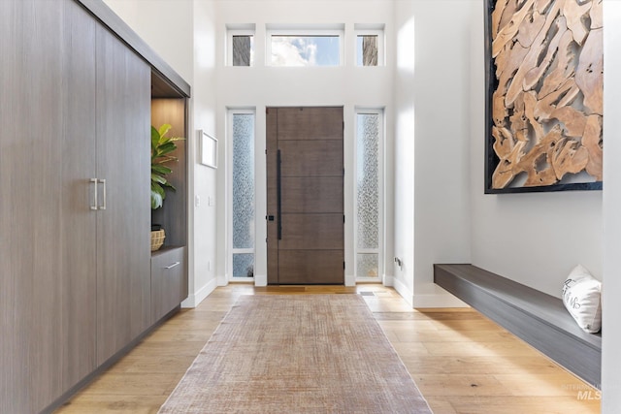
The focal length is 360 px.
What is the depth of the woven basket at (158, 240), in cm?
295.7
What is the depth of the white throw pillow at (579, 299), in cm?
168.8
